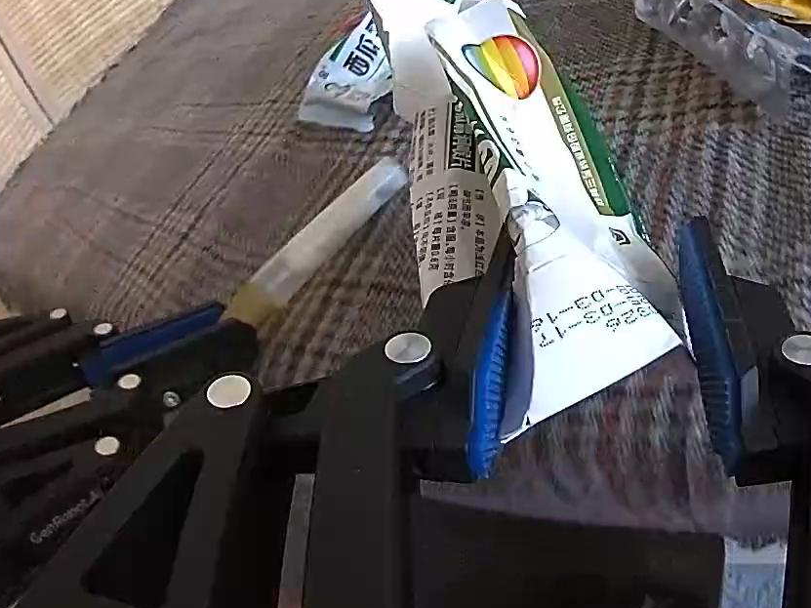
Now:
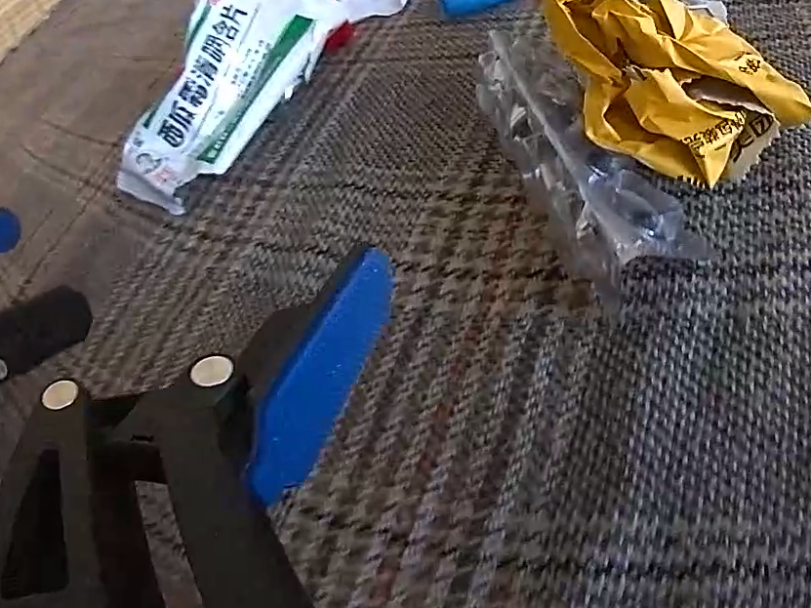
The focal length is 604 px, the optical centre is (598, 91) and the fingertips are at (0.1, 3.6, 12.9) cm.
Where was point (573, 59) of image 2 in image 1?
out of view
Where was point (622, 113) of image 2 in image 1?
out of view
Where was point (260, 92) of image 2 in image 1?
[438, 25]
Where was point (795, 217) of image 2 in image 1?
out of view
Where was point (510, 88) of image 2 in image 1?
out of view
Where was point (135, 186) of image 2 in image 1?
[320, 114]
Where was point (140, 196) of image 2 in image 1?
[324, 123]
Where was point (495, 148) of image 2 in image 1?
[656, 39]
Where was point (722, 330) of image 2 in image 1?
out of view
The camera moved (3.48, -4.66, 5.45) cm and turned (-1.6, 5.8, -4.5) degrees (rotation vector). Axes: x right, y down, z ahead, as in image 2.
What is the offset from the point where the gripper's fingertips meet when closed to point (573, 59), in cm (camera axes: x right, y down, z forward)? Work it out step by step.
Match in image 1: out of view, so can't triangulate
Estimated depth ≈ 16.9 cm
Right of the camera = (x − centre x) × depth / focal length = (573 − 598) × 16.9 / 604 = -0.7 cm
Down from the camera = (y − centre y) × depth / focal length = (59 − 91) × 16.9 / 604 = -0.9 cm
Offset = (right, down, depth) − fingertips = (-0.7, -0.9, 16.9) − (0.1, 3.6, 12.9) = (-0.8, -4.5, 4.0) cm
Between the fingers? no
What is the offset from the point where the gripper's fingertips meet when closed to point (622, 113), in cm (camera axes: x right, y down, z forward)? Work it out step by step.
Match in image 1: out of view, so can't triangulate
Estimated depth ≈ 15.9 cm
Right of the camera = (x − centre x) × depth / focal length = (622 − 598) × 15.9 / 604 = 0.6 cm
Down from the camera = (y − centre y) × depth / focal length = (113 − 91) × 15.9 / 604 = 0.6 cm
Offset = (right, down, depth) − fingertips = (0.6, 0.6, 15.9) − (0.1, 3.6, 12.9) = (0.5, -3.0, 3.0) cm
Between the fingers? no
